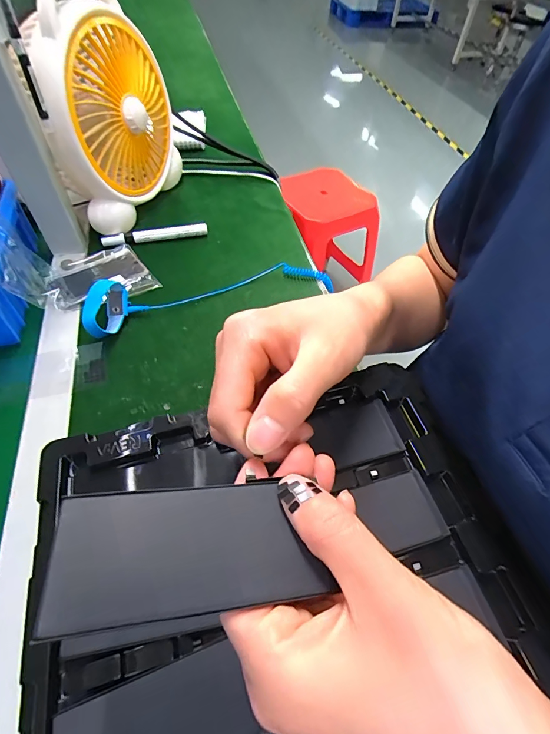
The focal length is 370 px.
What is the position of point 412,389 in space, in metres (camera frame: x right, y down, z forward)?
(0.105, 0.017, 0.280)

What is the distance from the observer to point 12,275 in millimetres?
366

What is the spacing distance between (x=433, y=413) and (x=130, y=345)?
31.1 centimetres

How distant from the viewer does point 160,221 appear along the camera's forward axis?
0.539 m

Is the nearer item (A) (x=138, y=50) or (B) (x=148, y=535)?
(B) (x=148, y=535)

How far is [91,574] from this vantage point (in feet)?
0.391

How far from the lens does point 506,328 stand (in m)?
0.191

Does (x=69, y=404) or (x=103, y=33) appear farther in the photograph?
(x=103, y=33)

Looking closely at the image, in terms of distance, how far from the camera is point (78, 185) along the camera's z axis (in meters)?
0.462

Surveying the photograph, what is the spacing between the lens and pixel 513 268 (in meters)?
0.195

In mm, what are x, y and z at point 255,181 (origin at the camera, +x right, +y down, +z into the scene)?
(-32, -315, 624)

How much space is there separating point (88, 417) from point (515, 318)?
1.148ft

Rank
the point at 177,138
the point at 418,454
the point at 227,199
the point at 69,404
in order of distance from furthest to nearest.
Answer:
the point at 177,138 > the point at 227,199 > the point at 69,404 > the point at 418,454

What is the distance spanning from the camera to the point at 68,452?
252mm

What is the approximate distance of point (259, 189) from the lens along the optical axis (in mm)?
608

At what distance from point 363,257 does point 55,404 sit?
1193 mm

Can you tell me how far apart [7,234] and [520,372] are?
468 millimetres

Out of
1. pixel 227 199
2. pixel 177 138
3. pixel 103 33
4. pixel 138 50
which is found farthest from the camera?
pixel 177 138

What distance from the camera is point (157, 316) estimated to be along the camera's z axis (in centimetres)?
43.5

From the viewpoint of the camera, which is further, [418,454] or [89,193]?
[89,193]

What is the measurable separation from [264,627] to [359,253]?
1.338 metres

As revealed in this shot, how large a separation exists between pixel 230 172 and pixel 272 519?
631mm

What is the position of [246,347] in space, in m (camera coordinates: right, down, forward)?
(-0.013, -0.009, 0.172)
